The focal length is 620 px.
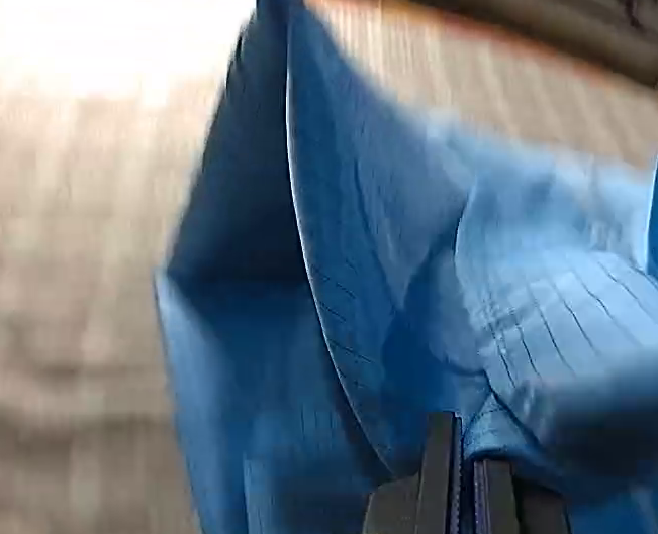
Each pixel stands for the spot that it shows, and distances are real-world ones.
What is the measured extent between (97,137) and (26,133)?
0.139ft

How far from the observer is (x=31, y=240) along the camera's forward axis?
0.273m

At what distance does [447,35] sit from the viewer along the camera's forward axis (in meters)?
0.495

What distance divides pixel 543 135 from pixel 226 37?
0.791 feet

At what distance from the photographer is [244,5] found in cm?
44.0

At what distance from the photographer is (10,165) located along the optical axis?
297 millimetres

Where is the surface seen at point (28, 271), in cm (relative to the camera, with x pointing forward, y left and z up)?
(26.3, 13.9, -0.1)

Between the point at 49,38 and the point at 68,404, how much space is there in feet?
0.841

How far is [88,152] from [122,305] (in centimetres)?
9.9

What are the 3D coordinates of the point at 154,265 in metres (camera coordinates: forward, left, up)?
(0.282, 0.081, 0.001)

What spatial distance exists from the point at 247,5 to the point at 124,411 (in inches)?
12.74

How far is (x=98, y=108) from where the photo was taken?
33.5cm

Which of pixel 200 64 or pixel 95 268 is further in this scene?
pixel 200 64

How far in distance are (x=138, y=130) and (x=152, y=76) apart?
51mm

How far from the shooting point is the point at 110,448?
225mm

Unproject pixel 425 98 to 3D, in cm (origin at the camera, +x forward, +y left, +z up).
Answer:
(42.2, -6.4, 11.8)

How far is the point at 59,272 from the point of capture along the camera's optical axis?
26.6 cm

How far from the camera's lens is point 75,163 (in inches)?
12.11

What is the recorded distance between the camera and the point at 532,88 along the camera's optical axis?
0.485 metres
